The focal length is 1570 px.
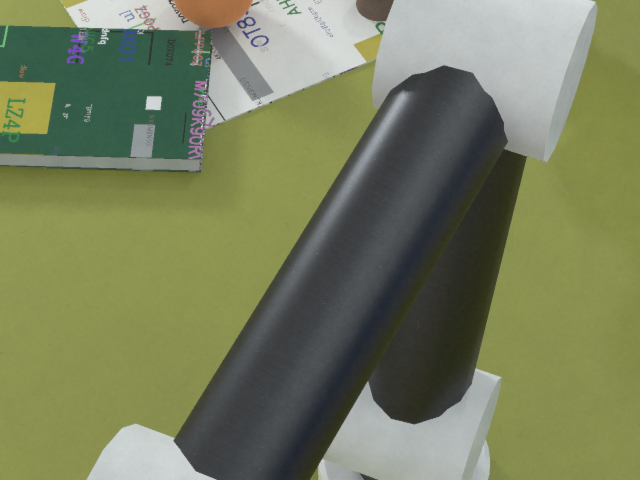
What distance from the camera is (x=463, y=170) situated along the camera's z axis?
0.889 meters

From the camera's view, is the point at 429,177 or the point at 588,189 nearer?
the point at 429,177

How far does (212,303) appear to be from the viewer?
51.46 inches

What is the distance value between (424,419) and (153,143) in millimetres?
420

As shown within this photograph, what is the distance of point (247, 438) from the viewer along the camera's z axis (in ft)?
2.713

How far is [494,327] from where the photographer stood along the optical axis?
1.297 metres

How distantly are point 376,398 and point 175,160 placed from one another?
0.373 meters

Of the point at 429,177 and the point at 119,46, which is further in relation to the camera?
the point at 119,46

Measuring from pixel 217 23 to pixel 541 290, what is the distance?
1.302 feet

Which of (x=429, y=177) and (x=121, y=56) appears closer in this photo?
(x=429, y=177)

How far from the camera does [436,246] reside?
34.87 inches

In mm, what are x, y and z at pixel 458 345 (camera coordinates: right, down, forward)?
(92, 70, 1046)

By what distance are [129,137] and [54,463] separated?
31.4cm

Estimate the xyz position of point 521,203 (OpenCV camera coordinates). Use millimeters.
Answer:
(176, -32, 1373)

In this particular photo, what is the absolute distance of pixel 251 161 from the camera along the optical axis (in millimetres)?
1397

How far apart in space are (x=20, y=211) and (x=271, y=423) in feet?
1.943

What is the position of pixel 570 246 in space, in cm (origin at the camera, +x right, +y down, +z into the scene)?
(21.4, 0.6, 134.6)

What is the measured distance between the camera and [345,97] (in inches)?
56.80

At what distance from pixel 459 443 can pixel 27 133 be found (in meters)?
0.521

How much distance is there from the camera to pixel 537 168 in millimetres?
1396

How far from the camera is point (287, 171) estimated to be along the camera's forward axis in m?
1.391
